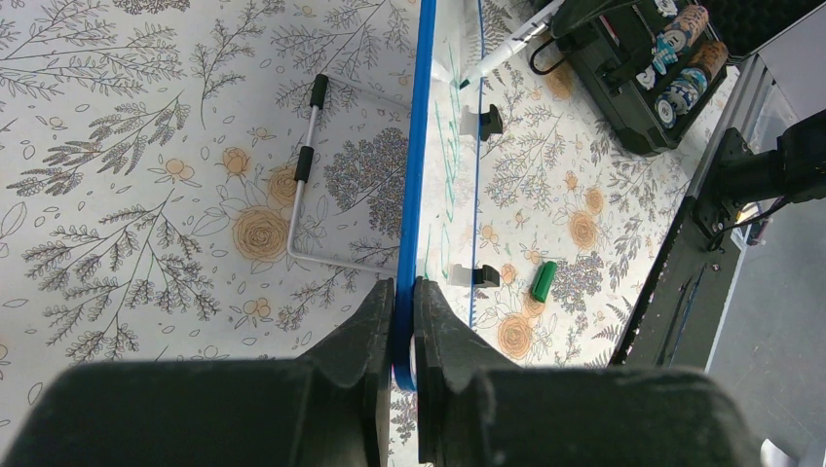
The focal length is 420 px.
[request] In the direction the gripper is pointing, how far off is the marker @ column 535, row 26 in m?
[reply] Around 0.160 m to go.
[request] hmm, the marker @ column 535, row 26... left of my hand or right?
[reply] Right, judging by the image.
